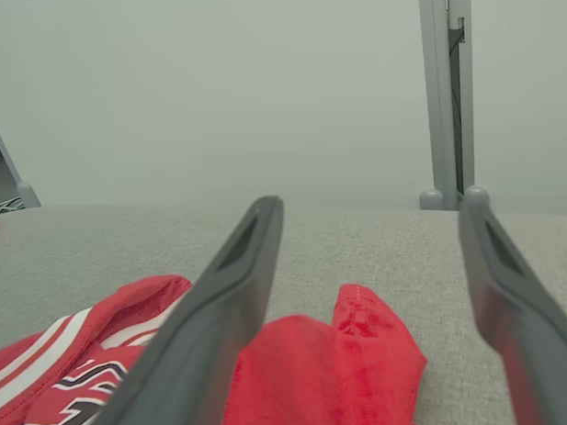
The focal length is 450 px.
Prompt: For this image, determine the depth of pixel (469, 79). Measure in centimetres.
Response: 58.1 cm

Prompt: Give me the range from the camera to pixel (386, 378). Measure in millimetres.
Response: 205 mm

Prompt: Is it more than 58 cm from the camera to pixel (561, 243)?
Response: nope

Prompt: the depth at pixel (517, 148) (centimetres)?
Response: 59.6 cm

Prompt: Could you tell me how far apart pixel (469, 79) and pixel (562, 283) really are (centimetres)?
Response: 39.4 cm

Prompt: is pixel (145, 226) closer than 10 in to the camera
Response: nope

